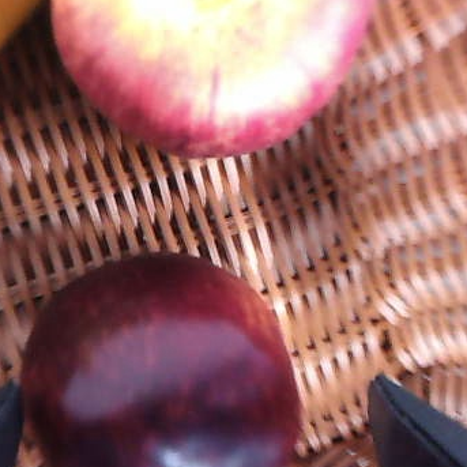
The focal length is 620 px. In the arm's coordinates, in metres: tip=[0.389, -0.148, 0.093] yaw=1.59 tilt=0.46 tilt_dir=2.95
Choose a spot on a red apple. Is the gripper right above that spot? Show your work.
Red apple: pixel (207, 30)
Going straight down, the gripper lands at: (203, 397)
Error right in the image ~ 0.000 m
Error up in the image ~ 0.070 m
Image right, in the arm's axes = (cos(yaw), sin(yaw)) = (cos(1.59), sin(1.59)) = (-0.019, 1.000)
Image up, in the arm's axes = (-sin(yaw), cos(yaw)) = (-1.000, -0.019)
Move = error right * image right + error up * image up = 0.000 * (-0.019, 1.000) + 0.070 * (-1.000, -0.019) = (-0.070, -0.001) m
Target = tip + move = (0.389, -0.148) + (-0.070, -0.001) = (0.319, -0.149) m
Distance to move = sqrt((-0.070)**2 + (-0.001)**2) = 0.070 m
Lined up (within 0.02 m)? 0.070 >= 0.02, so no
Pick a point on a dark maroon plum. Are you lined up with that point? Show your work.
Dark maroon plum: pixel (162, 420)
Going straight down, the gripper lands at: (203, 397)
Error right in the image ~ -0.008 m
Error up in the image ~ -0.003 m
Image right, in the arm's axes = (cos(yaw), sin(yaw)) = (cos(1.59), sin(1.59)) = (-0.019, 1.000)
Image up, in the arm's axes = (-sin(yaw), cos(yaw)) = (-1.000, -0.019)
Move = error right * image right + error up * image up = -0.008 * (-0.019, 1.000) + (-0.003) * (-1.000, -0.019) = (0.003, -0.008) m
Target = tip + move = (0.389, -0.148) + (0.003, -0.008) = (0.392, -0.156) m
Distance to move = sqrt(0.003**2 + (-0.008)**2) = 0.009 m
Lined up (within 0.02 m)? 0.009 < 0.02, so yes
